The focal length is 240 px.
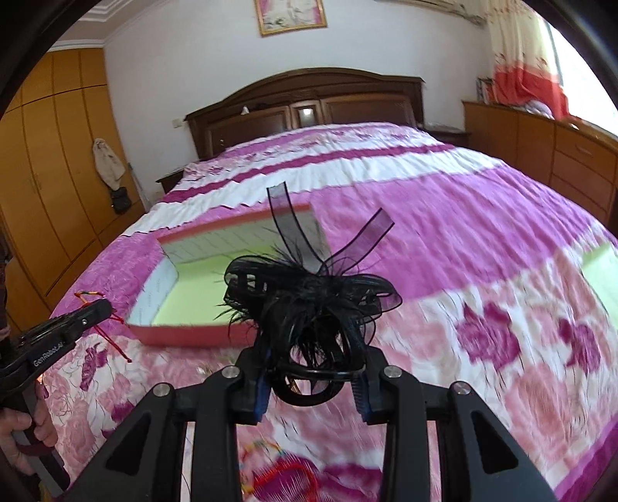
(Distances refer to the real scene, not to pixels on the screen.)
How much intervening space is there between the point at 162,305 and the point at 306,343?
33.6 cm

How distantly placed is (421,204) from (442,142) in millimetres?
1579

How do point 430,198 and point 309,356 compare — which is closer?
point 309,356

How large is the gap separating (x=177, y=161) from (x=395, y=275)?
2.315 metres

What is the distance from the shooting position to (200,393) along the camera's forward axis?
61mm

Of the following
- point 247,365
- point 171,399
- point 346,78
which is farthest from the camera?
point 346,78

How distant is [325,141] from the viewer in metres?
1.142

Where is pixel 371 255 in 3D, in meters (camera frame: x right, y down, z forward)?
(0.086, -0.017, 0.320)

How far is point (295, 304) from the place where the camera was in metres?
0.095

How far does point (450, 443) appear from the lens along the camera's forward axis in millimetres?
46

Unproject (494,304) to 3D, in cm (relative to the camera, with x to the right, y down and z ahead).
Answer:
(22.4, 4.4, 22.0)

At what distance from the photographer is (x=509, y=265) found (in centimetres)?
25.6

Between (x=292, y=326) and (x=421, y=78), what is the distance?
7.476 ft

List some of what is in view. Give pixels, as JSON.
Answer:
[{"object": "wardrobe", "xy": [54, 161]}]

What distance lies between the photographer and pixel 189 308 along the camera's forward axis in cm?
31.3

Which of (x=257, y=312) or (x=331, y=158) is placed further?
(x=331, y=158)

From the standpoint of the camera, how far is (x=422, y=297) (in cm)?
24.7

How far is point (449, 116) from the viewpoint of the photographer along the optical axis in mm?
1572
